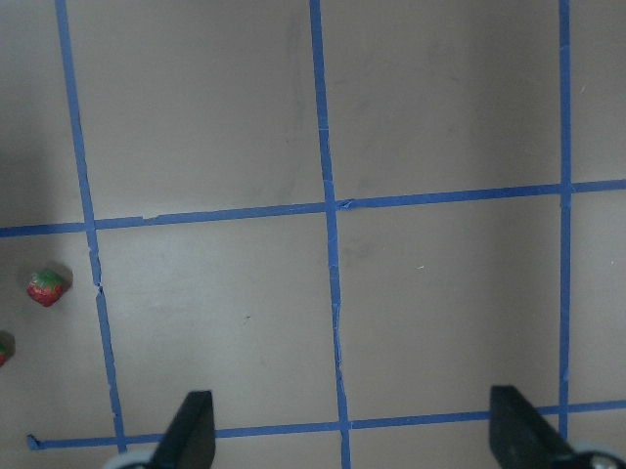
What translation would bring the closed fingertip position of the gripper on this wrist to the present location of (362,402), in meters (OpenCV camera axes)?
(0.039, 0.120, 0.325)

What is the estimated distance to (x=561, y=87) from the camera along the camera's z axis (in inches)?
17.38

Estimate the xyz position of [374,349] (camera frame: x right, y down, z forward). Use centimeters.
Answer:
(6.3, 11.9, 47.7)

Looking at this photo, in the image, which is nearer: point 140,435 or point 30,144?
point 30,144

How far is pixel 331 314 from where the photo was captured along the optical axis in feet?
1.550

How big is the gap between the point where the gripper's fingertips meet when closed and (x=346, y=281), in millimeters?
308

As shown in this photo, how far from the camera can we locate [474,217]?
18.06 inches

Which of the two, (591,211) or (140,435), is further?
(140,435)

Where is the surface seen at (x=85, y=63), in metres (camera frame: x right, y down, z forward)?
(-0.222, -0.169, 0.440)

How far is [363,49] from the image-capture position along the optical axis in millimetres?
438

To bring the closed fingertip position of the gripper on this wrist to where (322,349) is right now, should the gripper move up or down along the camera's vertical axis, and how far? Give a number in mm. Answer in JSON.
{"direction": "down", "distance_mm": 61}

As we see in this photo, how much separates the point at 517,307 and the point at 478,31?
0.278 m

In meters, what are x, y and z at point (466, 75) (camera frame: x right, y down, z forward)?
(0.147, -0.156, 0.441)

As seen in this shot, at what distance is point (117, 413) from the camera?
483 millimetres

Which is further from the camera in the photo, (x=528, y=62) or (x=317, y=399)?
(x=317, y=399)

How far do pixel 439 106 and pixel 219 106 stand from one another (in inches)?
8.49

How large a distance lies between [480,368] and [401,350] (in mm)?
87

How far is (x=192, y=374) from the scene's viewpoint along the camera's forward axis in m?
0.480

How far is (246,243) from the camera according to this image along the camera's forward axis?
1.518 ft

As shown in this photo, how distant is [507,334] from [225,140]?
0.352 meters

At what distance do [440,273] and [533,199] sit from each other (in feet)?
0.387

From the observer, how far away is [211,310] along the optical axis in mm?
472

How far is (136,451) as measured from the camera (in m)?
0.489

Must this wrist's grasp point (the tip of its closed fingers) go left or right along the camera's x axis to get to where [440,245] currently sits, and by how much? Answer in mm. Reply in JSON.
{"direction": "right", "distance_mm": 117}

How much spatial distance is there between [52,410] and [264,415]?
0.745 ft
